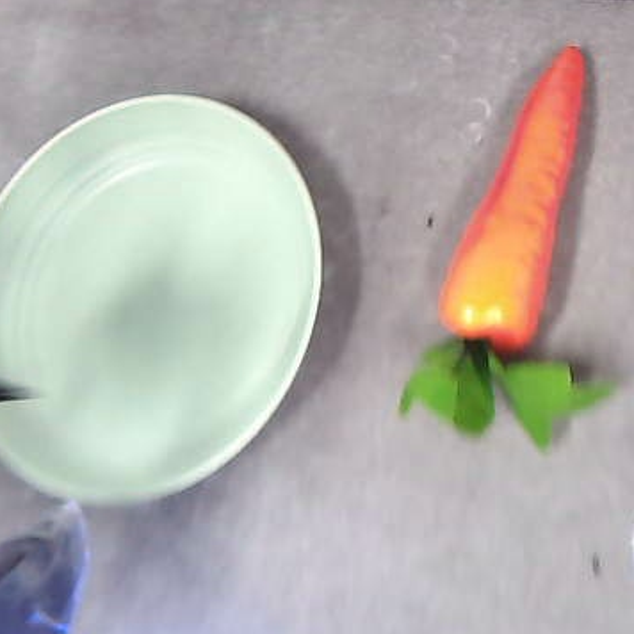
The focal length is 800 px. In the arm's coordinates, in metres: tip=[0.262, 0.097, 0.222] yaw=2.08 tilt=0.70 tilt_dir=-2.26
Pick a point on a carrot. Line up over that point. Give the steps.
Carrot: at (492, 296)
Where the gripper would land: (512, 576)
Error right in the image: about 0.001 m
Error up in the image: about 0.107 m
Image right, in the arm's axes = (cos(yaw), sin(yaw)) = (cos(2.08), sin(2.08)) = (-0.487, 0.873)
Image up, in the arm's axes = (-sin(yaw), cos(yaw)) = (-0.873, -0.487)
Move = error right * image right + error up * image up = 0.001 * (-0.487, 0.873) + 0.107 * (-0.873, -0.487) = (-0.094, -0.051) m
Goal = tip + move = (0.262, 0.097) + (-0.094, -0.051) = (0.168, 0.046) m
Distance to move = sqrt((-0.094)^2 + (-0.051)^2) = 0.107 m
Lined up to begin with (within 0.02 m)? 0.107 >= 0.02, so no
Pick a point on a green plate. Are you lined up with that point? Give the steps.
Green plate: at (141, 287)
Where the gripper would land: (512, 576)
Error right in the image: about -0.183 m
Error up in the image: about 0.144 m
Image right, in the arm's axes = (cos(yaw), sin(yaw)) = (cos(2.08), sin(2.08)) = (-0.487, 0.873)
Image up, in the arm's axes = (-sin(yaw), cos(yaw)) = (-0.873, -0.487)
Move = error right * image right + error up * image up = -0.183 * (-0.487, 0.873) + 0.144 * (-0.873, -0.487) = (-0.037, -0.230) m
Goal = tip + move = (0.262, 0.097) + (-0.037, -0.230) = (0.225, -0.133) m
Distance to move = sqrt((-0.037)^2 + (-0.230)^2) = 0.233 m
Lined up (within 0.02 m)? 0.233 >= 0.02, so no
